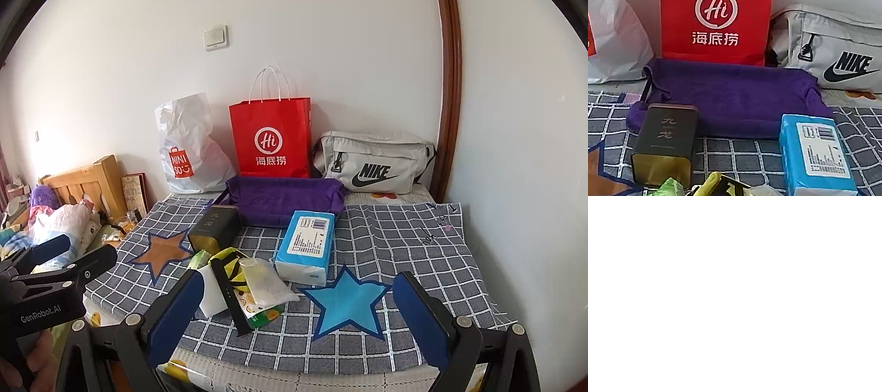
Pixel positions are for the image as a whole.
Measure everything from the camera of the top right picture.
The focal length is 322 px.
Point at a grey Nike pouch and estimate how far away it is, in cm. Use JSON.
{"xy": [841, 56], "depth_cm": 65.6}
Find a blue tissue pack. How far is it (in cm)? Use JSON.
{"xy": [815, 158], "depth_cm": 41.5}
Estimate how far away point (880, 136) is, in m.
0.562
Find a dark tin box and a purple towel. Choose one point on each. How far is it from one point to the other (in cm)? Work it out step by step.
Dark tin box: pixel (664, 142), depth ≈ 42.3 cm
Purple towel: pixel (735, 92), depth ≈ 65.2 cm
Offset in the image plane ≈ 14.7 cm
Depth offset = 65.2 - 42.3 = 22.9 cm
Straight-line distance = √(offset in the image plane² + depth offset²) = √(14.7² + 22.9²) = 27.2 cm
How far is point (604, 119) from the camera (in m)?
0.561
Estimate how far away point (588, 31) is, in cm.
55.8
